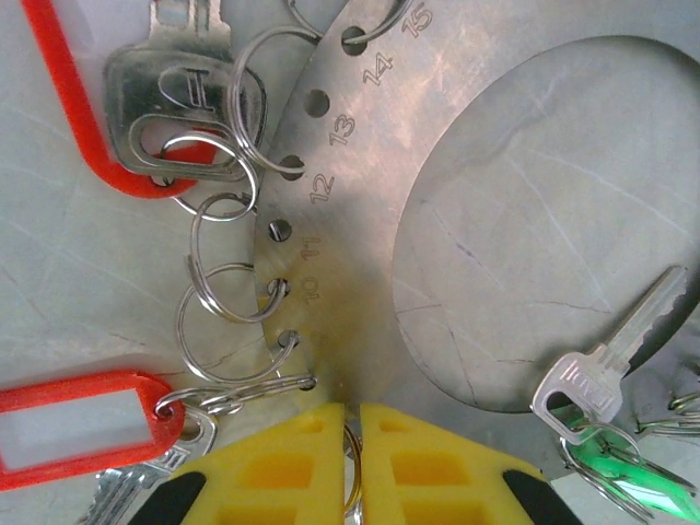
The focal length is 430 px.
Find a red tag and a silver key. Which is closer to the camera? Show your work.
Red tag: at (33, 409), depth ≈ 8.7 cm
Silver key: at (588, 377), depth ≈ 11.5 cm
Depths: 8.7 < 11.5
Answer: red tag
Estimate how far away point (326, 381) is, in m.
0.095
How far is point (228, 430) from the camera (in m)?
0.098
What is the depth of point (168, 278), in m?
0.083
